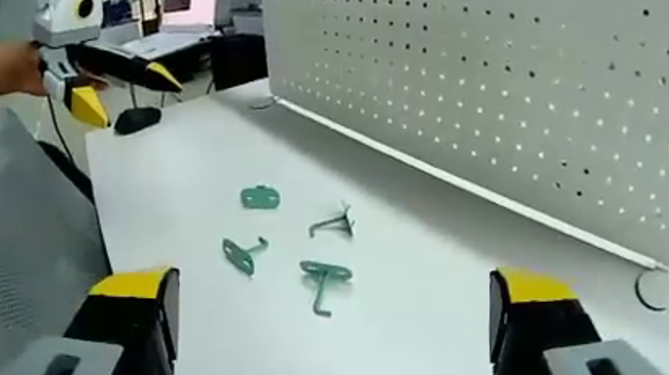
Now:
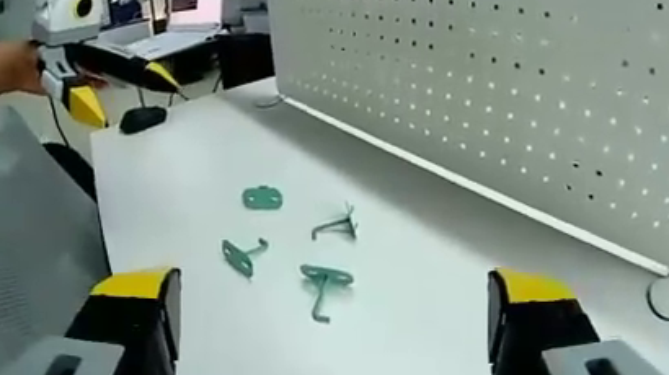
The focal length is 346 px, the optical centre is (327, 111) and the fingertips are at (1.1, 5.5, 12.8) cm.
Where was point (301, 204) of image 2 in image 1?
[298, 203]
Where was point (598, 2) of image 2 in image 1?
[586, 8]
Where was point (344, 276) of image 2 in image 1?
[343, 271]
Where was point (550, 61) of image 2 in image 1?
[540, 64]
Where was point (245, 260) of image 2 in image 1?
[246, 258]
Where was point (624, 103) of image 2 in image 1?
[610, 104]
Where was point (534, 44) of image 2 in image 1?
[524, 48]
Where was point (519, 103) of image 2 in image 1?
[510, 104]
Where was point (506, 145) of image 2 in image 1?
[497, 145]
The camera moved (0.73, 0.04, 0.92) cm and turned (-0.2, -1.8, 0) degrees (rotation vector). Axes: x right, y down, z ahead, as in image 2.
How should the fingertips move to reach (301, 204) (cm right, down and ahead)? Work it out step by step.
Match in image 1: (298, 203)
Lens distortion: small
Corrected for the turn = (298, 203) rotated by (0.2, 1.8, 0) degrees = (309, 202)
Parallax in x = 309 − 301 = 8 px, too small to triangulate
Estimated depth ≈ 37.0 cm
Right of the camera ≈ -3.0 cm
Down from the camera ≈ 10.3 cm
From the fingertips = (right, down, depth) − fingertips = (-3.0, 10.3, 37.0) − (1.1, 5.5, 12.8) = (-4.1, 4.8, 24.2) cm
If I closed now, would that point be between the fingertips? no
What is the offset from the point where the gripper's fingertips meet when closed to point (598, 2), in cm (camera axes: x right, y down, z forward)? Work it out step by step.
Match in image 1: (586, 8)
Lens distortion: too large to triangulate
Estimated depth ≈ 20.5 cm
Right of the camera ≈ 21.7 cm
Down from the camera ≈ -8.8 cm
From the fingertips = (right, down, depth) − fingertips = (21.7, -8.8, 20.5) − (1.1, 5.5, 12.8) = (20.6, -14.3, 7.7) cm
If I closed now, would that point be between the fingertips? no
